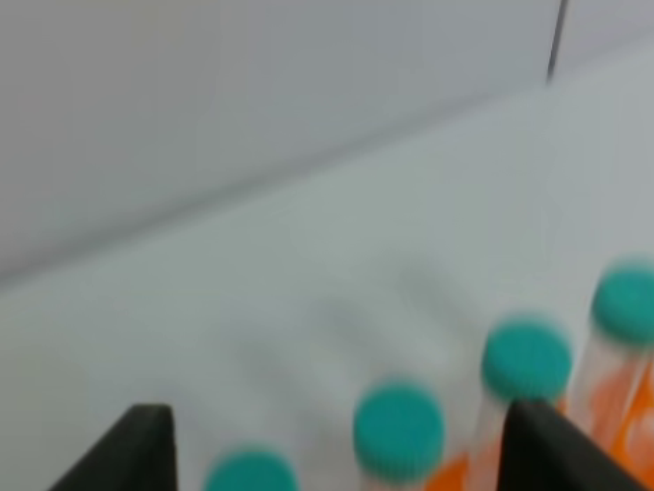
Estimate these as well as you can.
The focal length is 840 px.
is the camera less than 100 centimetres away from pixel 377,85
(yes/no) yes
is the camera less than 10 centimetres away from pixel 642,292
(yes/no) no
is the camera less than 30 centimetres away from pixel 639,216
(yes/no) no
